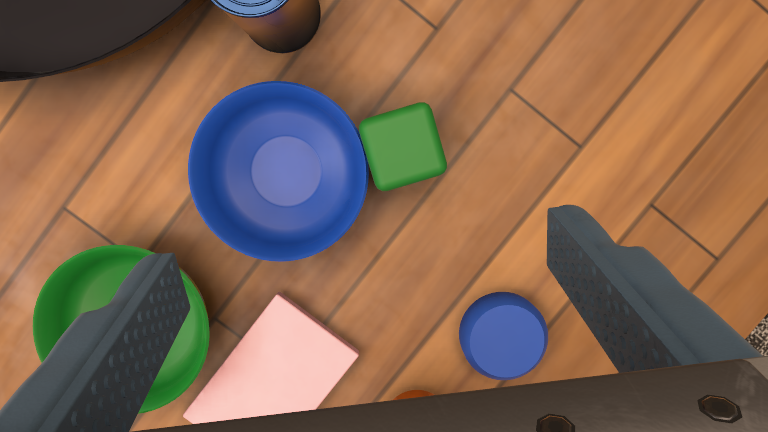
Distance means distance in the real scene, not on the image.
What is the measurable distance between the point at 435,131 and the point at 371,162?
54 millimetres

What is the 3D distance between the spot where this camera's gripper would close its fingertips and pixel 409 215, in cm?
30.7

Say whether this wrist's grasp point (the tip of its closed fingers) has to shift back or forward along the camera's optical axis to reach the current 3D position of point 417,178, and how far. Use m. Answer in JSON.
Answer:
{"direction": "forward", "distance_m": 0.246}

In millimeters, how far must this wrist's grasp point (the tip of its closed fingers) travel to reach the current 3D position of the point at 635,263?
75

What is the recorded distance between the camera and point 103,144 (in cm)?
45.8

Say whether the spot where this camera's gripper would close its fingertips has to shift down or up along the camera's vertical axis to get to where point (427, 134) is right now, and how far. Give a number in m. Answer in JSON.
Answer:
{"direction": "up", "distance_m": 0.074}

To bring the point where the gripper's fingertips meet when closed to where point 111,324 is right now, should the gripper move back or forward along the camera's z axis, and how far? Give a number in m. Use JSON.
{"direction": "back", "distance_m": 0.038}

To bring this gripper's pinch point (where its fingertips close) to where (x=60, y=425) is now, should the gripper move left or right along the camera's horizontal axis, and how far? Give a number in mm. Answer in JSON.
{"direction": "left", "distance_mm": 53}

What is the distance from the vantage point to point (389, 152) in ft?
1.329

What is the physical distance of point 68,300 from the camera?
450 mm

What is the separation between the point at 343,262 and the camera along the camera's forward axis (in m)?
0.473

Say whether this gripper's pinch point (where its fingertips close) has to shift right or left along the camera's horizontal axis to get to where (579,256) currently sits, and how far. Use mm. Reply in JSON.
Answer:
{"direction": "right", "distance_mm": 55}

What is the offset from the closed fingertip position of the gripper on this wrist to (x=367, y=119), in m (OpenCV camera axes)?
(-0.007, -0.086, 0.242)

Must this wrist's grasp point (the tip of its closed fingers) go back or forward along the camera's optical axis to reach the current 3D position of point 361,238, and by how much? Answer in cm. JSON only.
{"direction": "forward", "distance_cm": 30.7}

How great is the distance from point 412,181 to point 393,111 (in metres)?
0.055

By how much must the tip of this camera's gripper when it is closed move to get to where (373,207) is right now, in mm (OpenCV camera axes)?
(-3, -20, 304)

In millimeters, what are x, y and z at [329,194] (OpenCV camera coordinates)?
(-46, -18, 454)

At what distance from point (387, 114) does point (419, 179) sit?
5.5 centimetres

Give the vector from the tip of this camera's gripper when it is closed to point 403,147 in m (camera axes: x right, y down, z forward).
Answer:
(0.020, -0.064, 0.242)

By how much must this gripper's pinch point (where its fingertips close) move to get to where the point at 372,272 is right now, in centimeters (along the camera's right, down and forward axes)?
(-0.4, 3.7, 31.1)
